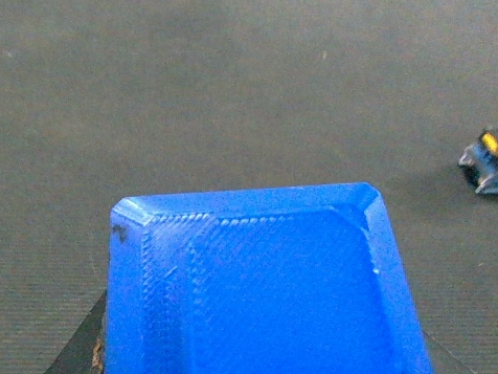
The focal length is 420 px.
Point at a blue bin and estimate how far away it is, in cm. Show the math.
Location: (259, 313)
Endpoints: (107, 307), (413, 307)
Span in pixels = 413 - 107 = 306 px
True span ~ 4.6 cm
Depth = focal length * true span / span in pixels = 420 * 4.6 / 306 = 6.3 cm
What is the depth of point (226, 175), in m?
0.29
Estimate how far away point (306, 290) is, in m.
0.06
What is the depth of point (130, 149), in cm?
30.3
